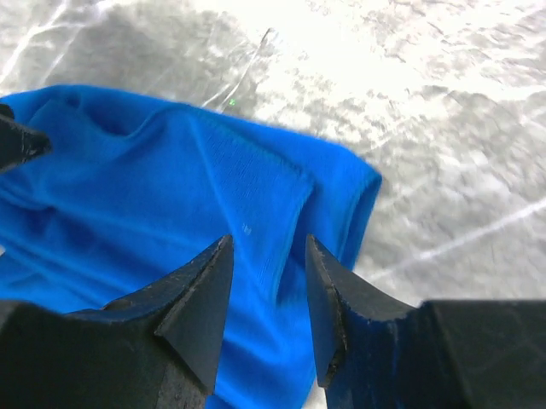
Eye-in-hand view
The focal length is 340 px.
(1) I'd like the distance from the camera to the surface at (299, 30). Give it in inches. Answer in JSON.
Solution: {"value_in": 7.8}
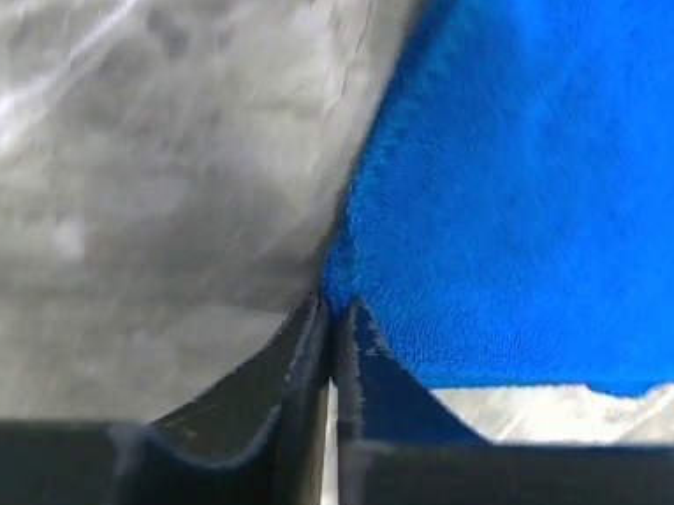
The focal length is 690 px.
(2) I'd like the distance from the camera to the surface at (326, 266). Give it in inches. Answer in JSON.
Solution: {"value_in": 5.9}
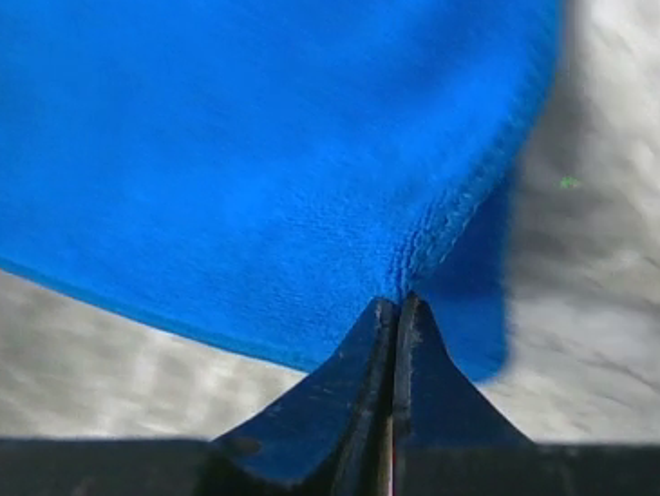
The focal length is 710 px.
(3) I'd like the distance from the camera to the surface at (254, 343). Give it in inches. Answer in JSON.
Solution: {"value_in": 8.8}
